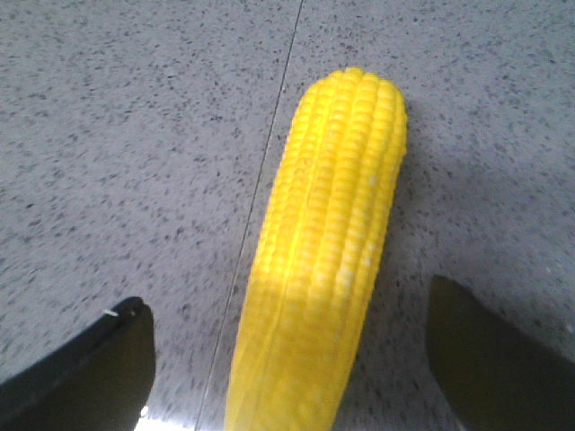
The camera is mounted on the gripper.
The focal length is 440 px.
The remaining forward travel before the fingers are even with the corn at pixel [320, 247] is 4.8cm.
